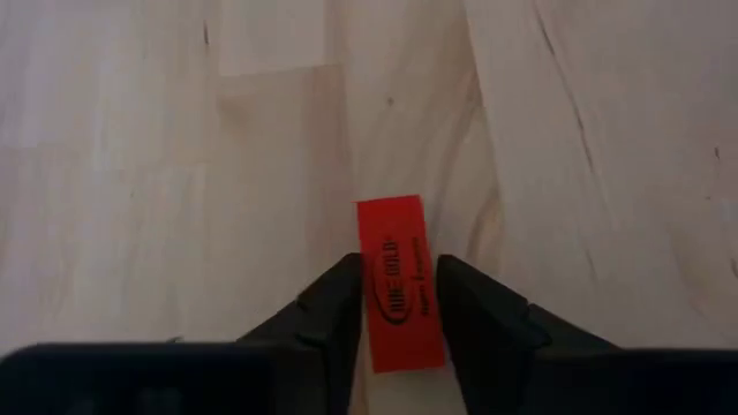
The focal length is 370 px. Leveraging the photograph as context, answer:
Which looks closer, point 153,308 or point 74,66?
point 153,308

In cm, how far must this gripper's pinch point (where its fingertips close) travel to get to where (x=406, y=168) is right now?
3.5

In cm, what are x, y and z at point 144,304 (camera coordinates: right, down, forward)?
(-7.2, 3.0, 11.7)

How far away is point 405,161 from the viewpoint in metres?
0.122

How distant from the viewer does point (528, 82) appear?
4.94 inches

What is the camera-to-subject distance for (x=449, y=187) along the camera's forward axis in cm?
11.9

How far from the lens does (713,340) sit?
4.08 inches

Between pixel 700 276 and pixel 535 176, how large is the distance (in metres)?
0.054

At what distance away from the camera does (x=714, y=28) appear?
12.7cm

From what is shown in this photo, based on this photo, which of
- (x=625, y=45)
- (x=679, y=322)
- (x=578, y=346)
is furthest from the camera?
(x=625, y=45)

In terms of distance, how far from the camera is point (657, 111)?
12.1 centimetres

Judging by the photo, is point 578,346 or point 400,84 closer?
point 578,346

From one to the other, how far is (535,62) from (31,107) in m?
0.184

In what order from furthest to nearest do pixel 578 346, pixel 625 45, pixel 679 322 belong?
1. pixel 625 45
2. pixel 679 322
3. pixel 578 346

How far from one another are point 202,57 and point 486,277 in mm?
126

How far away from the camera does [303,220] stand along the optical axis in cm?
12.0

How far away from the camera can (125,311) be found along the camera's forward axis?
0.384 feet

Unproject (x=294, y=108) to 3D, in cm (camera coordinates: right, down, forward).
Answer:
(-2.7, -3.5, 12.9)

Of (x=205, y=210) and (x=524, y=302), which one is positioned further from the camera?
(x=205, y=210)

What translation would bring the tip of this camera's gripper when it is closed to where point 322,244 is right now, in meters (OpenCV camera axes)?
(-0.026, -0.008, 0.008)

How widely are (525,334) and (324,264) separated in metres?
0.067

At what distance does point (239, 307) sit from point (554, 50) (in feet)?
0.442

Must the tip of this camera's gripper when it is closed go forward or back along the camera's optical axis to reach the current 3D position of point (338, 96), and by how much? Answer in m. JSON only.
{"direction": "forward", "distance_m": 0.020}

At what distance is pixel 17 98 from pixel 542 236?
0.194m

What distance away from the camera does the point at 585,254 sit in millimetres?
111

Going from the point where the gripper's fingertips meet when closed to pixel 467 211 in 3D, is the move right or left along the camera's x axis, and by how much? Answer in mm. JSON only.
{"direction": "right", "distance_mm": 20}

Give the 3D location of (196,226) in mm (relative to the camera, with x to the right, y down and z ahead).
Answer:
(-58, 5, 122)
